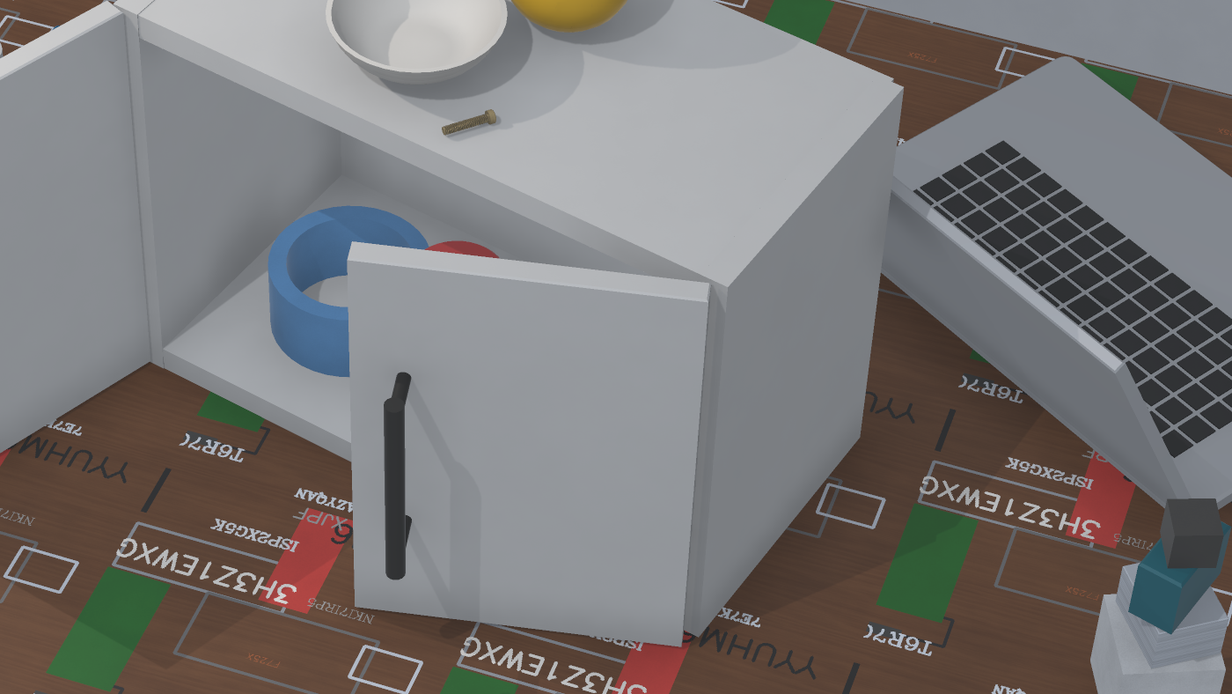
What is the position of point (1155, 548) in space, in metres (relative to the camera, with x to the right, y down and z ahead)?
(0.282, 0.105, 1.878)

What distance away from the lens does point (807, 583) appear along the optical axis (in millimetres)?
2057

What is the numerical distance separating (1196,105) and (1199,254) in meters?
0.155

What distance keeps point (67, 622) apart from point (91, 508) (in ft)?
0.282

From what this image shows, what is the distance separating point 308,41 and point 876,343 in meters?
0.439

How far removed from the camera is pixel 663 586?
6.502 feet

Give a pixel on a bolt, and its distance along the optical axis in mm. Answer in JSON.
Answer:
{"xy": [470, 122], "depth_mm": 1901}

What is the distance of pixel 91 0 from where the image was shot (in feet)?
7.849

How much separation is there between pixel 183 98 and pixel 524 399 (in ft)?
0.988

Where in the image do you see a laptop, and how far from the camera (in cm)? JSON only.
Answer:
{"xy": [1094, 255], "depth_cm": 223.9}

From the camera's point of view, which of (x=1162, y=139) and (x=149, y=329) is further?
(x=1162, y=139)

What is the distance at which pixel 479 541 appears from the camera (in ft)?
6.479

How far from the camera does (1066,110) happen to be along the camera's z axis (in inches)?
91.86

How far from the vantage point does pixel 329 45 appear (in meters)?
1.949

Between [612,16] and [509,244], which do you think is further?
[509,244]

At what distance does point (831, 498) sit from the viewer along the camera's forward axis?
2104 millimetres

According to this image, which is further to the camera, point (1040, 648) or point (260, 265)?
point (260, 265)

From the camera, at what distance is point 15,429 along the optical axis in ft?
6.884

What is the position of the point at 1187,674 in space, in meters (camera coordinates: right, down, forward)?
(0.304, 0.174, 1.913)
